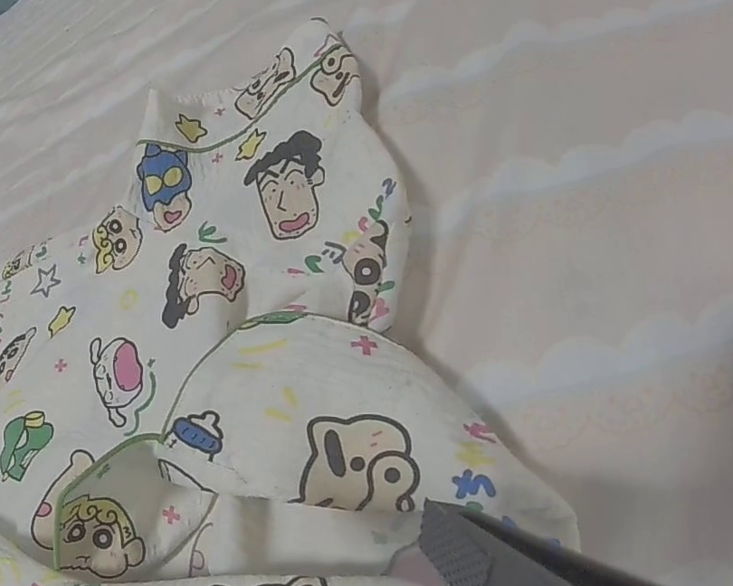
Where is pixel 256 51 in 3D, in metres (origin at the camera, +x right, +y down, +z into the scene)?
(-0.068, -0.173, 0.306)

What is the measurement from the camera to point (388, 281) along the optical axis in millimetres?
179

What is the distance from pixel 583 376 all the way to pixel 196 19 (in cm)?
40.1

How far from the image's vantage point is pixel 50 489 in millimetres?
190

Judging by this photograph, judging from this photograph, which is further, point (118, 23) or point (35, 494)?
point (118, 23)

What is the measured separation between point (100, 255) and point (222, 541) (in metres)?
0.199

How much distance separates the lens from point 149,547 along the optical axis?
169 mm

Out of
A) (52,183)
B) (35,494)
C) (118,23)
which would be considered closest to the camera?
(35,494)

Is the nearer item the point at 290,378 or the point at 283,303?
the point at 290,378

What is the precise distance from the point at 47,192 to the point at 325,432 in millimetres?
342

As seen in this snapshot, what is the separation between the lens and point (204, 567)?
16.9 cm

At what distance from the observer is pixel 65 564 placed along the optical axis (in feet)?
0.487

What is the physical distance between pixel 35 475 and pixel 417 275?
0.715 feet

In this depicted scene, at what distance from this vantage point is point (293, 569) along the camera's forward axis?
0.152m

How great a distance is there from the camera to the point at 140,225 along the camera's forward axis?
0.255 meters

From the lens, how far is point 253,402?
154 millimetres

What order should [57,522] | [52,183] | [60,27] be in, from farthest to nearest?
[60,27], [52,183], [57,522]

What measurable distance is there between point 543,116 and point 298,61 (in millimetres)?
144

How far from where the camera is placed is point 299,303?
19.5 centimetres

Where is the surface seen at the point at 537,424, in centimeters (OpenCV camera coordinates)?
(5.9, 4.3, 16.0)

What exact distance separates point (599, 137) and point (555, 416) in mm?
115

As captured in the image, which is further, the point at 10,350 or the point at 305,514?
the point at 10,350

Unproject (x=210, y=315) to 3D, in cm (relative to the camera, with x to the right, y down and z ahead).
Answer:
(-7.0, 1.0, 20.4)
